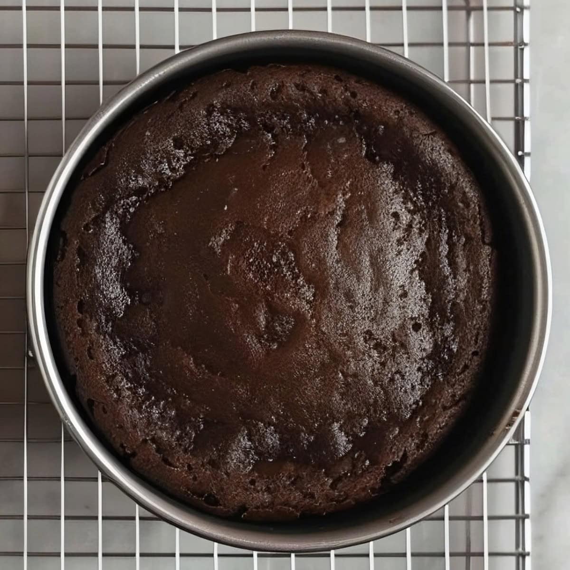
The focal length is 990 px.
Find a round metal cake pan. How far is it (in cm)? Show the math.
Pixel: (517, 318)
Endpoints: (182, 54), (458, 493)
Apparent size = √((458 - 182)² + (493 - 54)²) = 519 px
True size ≈ 21.0 cm
Depth = focal length · true size / apparent size = 990 · 21.0 / 519 = 40.1 cm
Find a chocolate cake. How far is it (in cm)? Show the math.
Pixel: (275, 290)
Endpoints: (220, 512), (330, 71)
Apparent size = √((330 - 220)² + (512 - 71)²) = 455 px
True size ≈ 18.8 cm
Depth = focal length · true size / apparent size = 990 · 18.8 / 455 = 40.9 cm
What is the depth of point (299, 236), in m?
0.403
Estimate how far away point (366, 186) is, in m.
0.408
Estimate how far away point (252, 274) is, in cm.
40.1
